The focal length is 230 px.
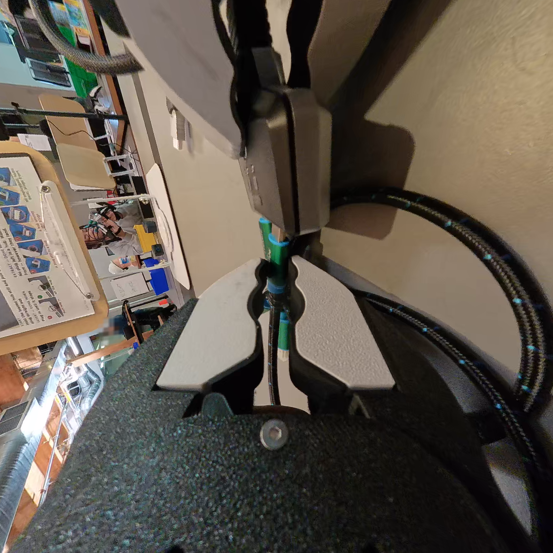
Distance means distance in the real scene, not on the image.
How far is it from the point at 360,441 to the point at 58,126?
2.210 metres

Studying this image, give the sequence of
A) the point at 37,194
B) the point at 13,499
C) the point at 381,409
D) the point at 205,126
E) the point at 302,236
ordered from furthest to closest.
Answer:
1. the point at 13,499
2. the point at 37,194
3. the point at 302,236
4. the point at 205,126
5. the point at 381,409

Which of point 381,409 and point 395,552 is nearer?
point 395,552

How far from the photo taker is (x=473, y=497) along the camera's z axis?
0.145 feet

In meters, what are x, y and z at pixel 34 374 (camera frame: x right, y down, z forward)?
(-4.934, 2.001, 4.734)

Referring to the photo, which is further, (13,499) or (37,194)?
(13,499)

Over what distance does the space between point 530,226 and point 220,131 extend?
10.1 cm

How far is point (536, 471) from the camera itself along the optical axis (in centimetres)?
7.1

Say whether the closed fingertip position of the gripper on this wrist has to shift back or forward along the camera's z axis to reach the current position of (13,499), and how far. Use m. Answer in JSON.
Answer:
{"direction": "forward", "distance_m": 2.365}

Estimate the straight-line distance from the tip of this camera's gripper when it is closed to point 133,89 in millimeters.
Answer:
453

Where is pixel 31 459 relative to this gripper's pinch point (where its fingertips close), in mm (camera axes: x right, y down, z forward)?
(-3156, 2366, 2843)

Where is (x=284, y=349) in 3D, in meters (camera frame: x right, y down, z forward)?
(0.006, 0.051, 0.163)

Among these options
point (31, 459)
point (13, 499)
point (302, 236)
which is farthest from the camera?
point (31, 459)

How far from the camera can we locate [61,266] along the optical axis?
1.352 ft

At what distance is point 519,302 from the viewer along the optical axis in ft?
0.219

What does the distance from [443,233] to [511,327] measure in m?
0.036

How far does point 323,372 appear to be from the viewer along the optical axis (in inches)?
2.61

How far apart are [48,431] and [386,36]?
6775mm

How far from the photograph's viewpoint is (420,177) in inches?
3.27

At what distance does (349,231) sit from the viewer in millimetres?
114

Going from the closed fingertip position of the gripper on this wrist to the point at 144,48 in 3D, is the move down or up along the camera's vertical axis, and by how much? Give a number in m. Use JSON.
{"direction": "up", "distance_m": 0.047}

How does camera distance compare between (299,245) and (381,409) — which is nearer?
(381,409)

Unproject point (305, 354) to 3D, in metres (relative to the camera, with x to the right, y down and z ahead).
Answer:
(0.009, 0.024, 0.072)

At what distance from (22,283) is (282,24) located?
54.8cm

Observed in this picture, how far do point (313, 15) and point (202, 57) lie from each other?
3.3 cm

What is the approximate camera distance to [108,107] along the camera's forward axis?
1.447m

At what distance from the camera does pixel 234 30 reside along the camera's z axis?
0.083 metres
